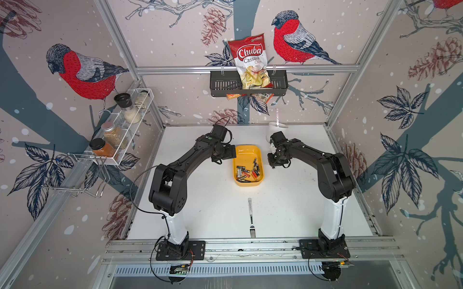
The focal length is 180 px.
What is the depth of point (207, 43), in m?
0.88
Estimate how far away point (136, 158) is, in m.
0.99
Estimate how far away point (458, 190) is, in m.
0.55
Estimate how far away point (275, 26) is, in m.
0.83
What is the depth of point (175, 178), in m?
0.49
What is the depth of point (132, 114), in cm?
78.3
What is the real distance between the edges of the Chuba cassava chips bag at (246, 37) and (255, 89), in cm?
24.4
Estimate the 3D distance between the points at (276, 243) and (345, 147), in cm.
73.4
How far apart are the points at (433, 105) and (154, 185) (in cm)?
96.0
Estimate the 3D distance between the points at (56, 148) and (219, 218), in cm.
66.5
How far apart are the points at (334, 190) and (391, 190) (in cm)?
47.5
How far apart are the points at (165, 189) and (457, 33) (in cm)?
100.6
